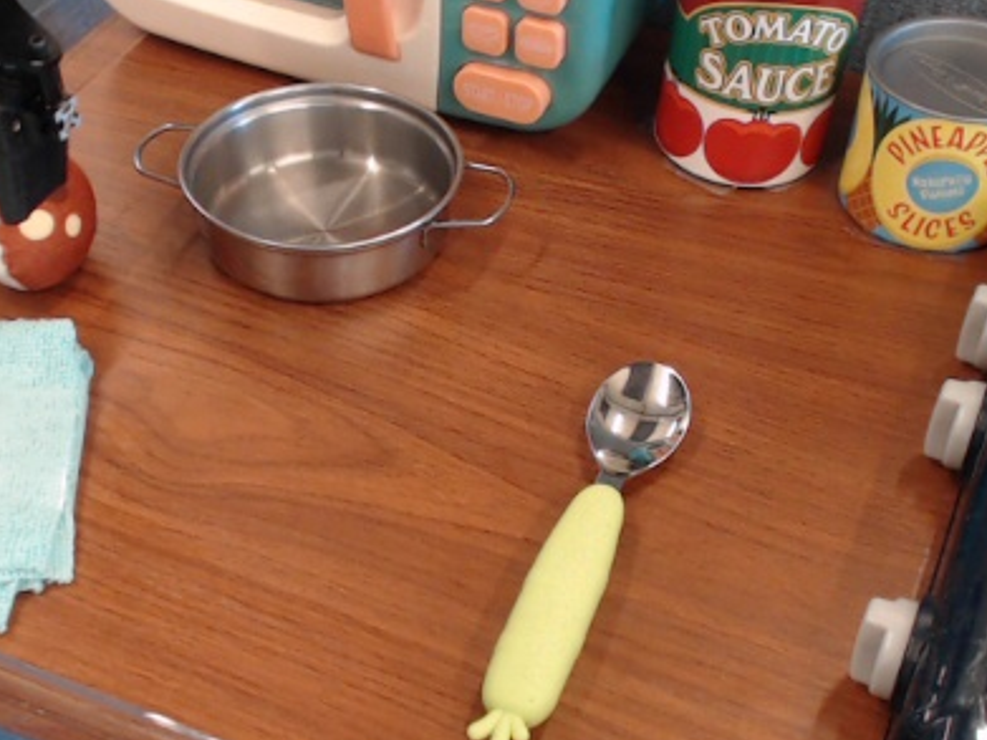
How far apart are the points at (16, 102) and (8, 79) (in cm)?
0.7
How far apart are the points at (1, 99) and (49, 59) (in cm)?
2.2
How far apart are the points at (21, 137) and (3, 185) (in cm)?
2.2
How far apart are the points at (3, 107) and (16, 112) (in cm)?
0.4
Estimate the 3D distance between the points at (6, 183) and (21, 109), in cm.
2.8
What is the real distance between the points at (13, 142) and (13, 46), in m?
0.028
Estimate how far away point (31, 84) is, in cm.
45.1
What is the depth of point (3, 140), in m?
0.454
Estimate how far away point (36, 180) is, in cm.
48.7
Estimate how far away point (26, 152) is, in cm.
46.2
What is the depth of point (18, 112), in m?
0.451
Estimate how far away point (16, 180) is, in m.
0.468
